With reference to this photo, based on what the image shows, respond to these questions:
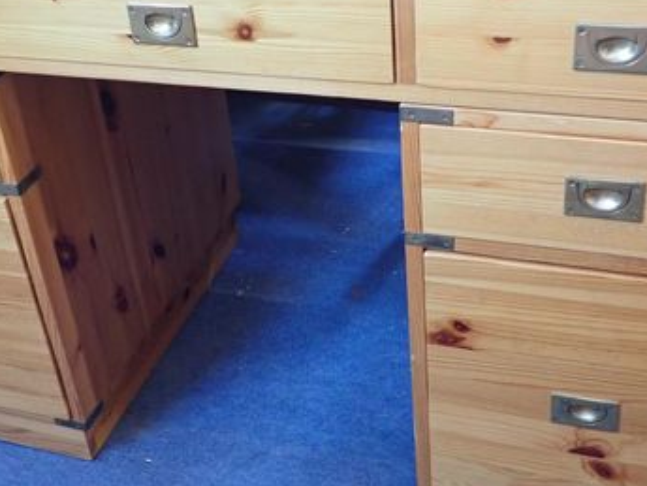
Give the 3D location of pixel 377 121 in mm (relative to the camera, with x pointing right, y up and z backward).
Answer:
(115, 262, -2167)

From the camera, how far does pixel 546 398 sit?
108 cm

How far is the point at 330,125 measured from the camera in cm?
216

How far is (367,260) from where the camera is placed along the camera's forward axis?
1743 millimetres

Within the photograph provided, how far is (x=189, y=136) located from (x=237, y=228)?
0.32 metres

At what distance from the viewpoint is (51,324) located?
1.28 meters

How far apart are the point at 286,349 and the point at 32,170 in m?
0.54

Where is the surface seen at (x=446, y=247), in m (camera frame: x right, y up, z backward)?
(0.12, 0.00, -1.01)

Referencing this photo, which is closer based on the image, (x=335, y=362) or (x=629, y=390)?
(x=629, y=390)

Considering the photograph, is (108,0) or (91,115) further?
(91,115)

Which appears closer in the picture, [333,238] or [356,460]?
[356,460]

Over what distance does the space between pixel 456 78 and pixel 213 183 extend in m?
0.85

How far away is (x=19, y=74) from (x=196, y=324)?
0.62m

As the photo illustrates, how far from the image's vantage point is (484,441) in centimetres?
115

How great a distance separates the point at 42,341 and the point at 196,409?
28 centimetres

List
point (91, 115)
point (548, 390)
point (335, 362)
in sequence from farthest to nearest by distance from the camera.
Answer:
point (335, 362)
point (91, 115)
point (548, 390)

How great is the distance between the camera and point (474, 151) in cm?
93

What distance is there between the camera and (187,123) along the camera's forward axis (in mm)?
1561

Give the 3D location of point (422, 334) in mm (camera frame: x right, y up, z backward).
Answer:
(106, -98, -1085)

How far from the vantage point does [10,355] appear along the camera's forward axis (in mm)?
1335

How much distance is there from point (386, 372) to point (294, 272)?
30 cm

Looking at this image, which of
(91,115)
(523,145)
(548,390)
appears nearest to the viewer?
(523,145)

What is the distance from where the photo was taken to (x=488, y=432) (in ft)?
3.73
